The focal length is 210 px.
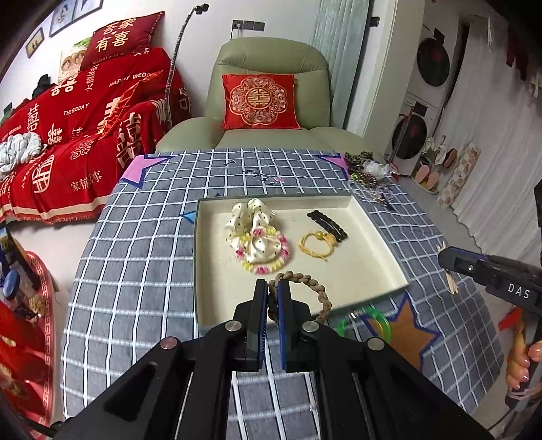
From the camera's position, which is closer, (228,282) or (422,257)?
(228,282)

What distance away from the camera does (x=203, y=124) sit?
2.736 feet

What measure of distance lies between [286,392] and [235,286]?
14.6 cm

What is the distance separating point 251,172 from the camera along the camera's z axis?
0.457m

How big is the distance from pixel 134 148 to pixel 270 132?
66.2 centimetres

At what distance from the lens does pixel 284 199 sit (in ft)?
1.186

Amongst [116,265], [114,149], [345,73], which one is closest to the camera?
[116,265]

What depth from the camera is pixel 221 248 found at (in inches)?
11.70

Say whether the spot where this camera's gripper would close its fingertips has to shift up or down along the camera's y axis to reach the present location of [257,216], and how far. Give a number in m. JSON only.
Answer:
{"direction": "up", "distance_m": 0.056}

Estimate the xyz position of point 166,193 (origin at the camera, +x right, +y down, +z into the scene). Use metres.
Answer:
(-0.215, -0.076, 0.375)

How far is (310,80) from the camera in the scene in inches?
41.39

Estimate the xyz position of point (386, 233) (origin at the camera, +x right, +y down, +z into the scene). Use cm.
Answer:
(22.7, 0.3, 37.6)

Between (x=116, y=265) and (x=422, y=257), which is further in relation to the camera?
(x=422, y=257)

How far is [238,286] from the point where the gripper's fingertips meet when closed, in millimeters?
141

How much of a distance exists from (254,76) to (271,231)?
42.64 inches

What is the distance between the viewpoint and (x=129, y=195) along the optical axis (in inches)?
14.08

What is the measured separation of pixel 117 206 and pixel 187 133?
0.532 metres

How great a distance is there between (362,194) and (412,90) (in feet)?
5.350

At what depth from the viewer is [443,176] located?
165.8 cm

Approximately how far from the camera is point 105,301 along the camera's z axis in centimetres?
20.6

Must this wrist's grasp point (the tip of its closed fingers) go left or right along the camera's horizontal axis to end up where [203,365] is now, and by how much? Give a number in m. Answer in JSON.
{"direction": "left", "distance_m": 0.021}

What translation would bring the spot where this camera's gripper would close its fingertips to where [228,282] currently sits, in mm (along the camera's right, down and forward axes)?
(-58, 31, 131)

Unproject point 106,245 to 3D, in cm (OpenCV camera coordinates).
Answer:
(-27.8, 2.4, 26.6)

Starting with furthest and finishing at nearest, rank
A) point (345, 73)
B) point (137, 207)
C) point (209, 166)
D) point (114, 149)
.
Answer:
point (345, 73), point (114, 149), point (209, 166), point (137, 207)

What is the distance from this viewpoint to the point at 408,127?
4.667 feet

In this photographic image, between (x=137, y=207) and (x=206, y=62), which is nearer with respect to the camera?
(x=137, y=207)

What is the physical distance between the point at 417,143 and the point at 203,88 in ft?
6.721
